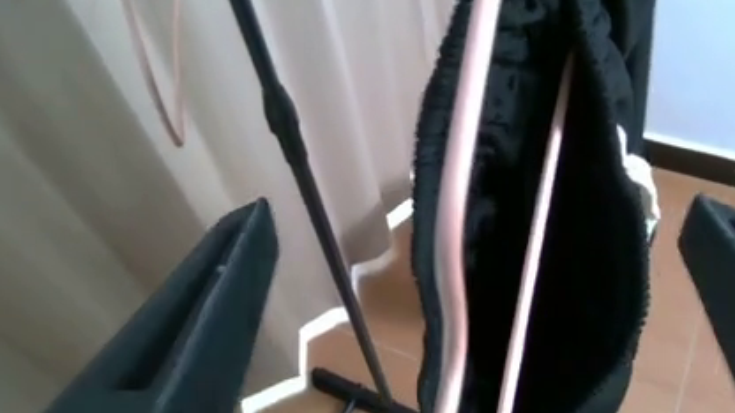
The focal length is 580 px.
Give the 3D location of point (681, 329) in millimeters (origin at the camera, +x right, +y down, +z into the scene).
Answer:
(705, 275, 1191)

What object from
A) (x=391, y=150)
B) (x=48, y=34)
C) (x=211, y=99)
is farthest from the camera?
(x=391, y=150)

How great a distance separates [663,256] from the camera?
1341mm

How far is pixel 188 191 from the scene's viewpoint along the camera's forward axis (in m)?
0.862

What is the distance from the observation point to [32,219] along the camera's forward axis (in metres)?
0.704

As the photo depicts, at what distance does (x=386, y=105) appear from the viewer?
3.598 feet

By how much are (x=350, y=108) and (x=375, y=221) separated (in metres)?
0.285

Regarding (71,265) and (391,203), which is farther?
(391,203)

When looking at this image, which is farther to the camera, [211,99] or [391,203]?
[391,203]

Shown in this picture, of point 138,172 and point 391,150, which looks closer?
point 138,172

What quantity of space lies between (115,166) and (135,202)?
60 millimetres

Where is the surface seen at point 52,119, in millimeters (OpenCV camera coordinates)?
(-344, -95, 685)

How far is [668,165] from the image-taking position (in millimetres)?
1472

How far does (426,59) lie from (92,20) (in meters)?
0.632

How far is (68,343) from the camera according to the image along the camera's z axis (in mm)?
797

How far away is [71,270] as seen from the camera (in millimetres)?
759

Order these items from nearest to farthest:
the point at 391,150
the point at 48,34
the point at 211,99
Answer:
the point at 48,34 → the point at 211,99 → the point at 391,150

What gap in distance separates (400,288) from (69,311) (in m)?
0.793

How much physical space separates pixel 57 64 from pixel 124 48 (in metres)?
0.077

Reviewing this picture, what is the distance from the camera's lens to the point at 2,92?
25.12 inches

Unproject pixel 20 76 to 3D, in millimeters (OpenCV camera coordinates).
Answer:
(-354, -133, 646)

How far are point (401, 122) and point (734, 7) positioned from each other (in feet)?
2.478

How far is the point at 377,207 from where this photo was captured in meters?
1.211
